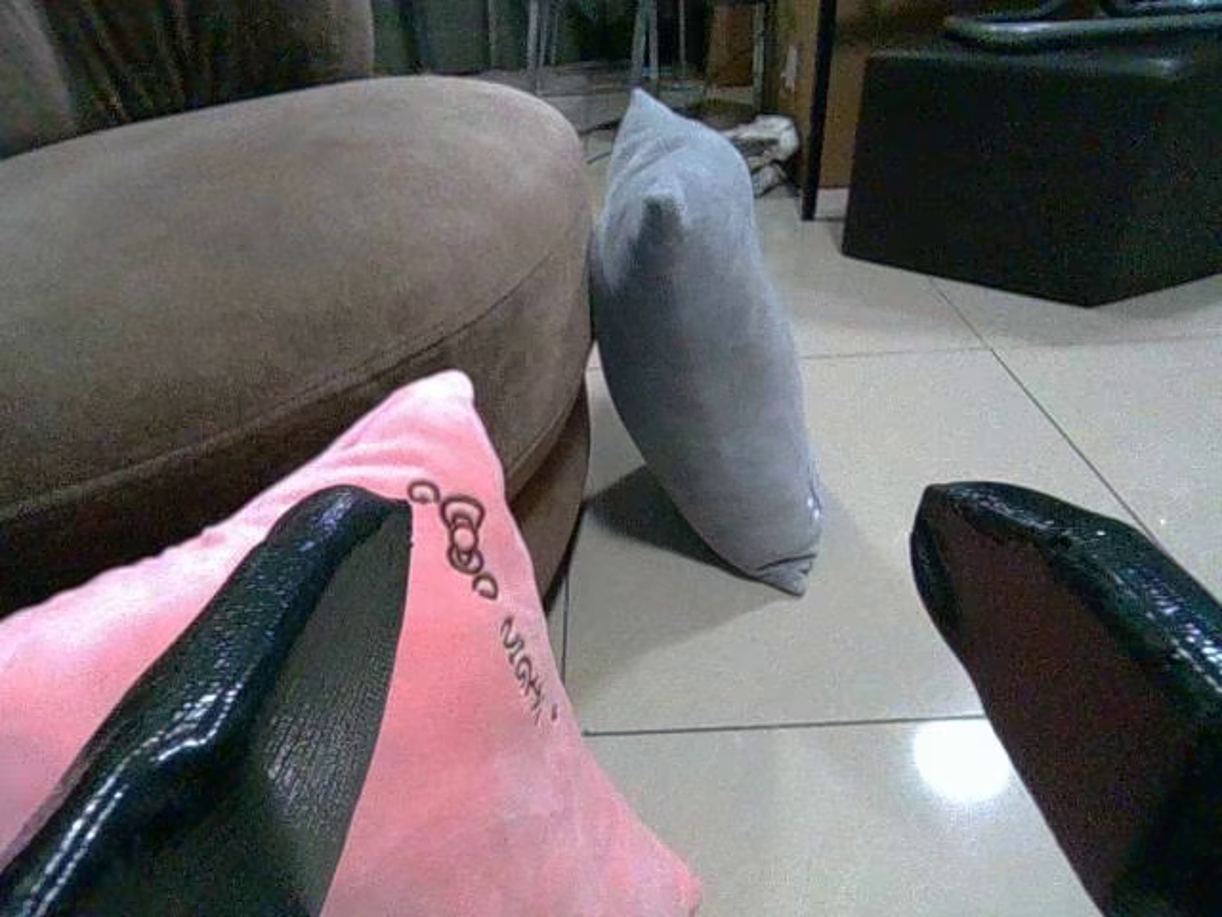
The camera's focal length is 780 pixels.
**Question:** Whats the length of the grey pillow located at column 697, row 352
(in mm)
**Answer:** 425

**Question:** How broad is the grey pillow located at column 697, row 352? (in mm)
**Answer:** 144

**Question:** Please compare the grey pillow located at column 697, row 352 and the pink pillow located at column 489, row 812 and say which is nearer to the camera.
**Answer:** pink pillow

